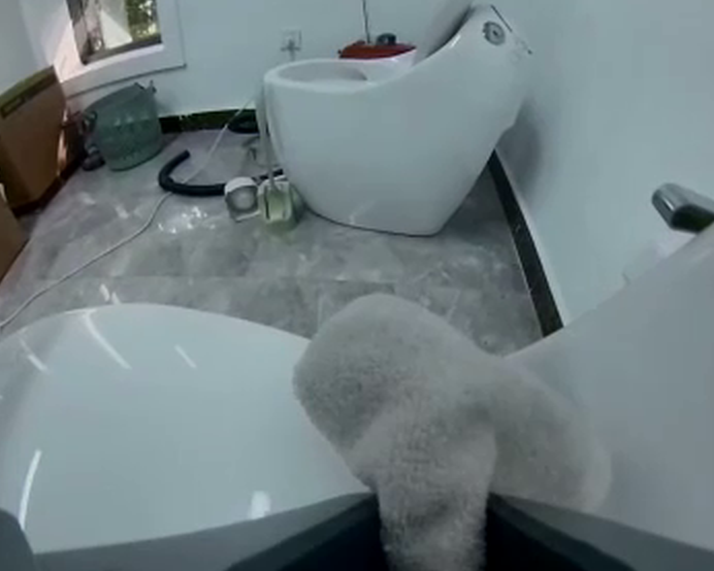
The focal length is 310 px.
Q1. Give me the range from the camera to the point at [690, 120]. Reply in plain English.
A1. The estimated depth of the point at [690, 120] from the camera is 0.291 metres.

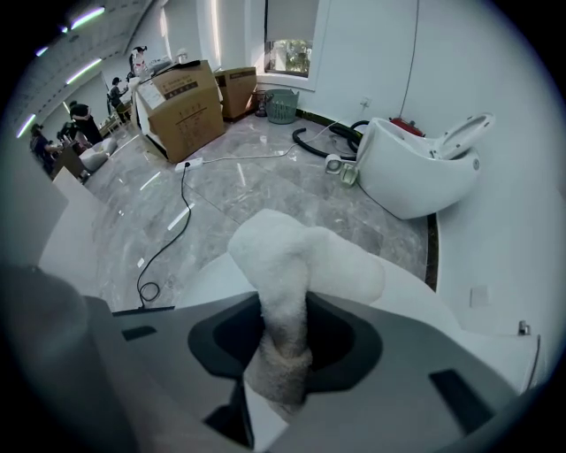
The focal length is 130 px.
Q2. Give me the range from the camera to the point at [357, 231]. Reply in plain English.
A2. The estimated depth of the point at [357, 231] from the camera is 0.678 metres.

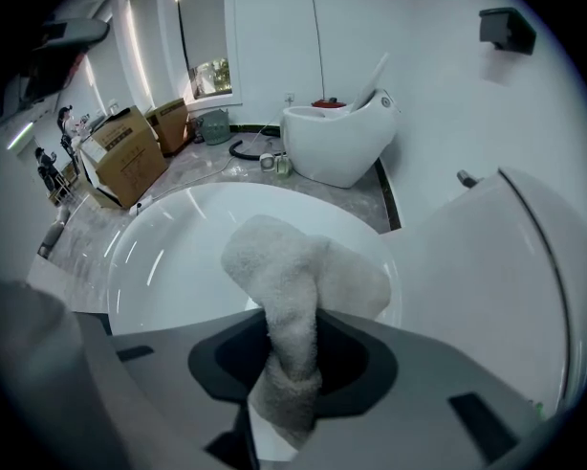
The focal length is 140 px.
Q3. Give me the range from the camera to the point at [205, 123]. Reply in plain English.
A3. The estimated depth of the point at [205, 123] from the camera is 1.072 metres.

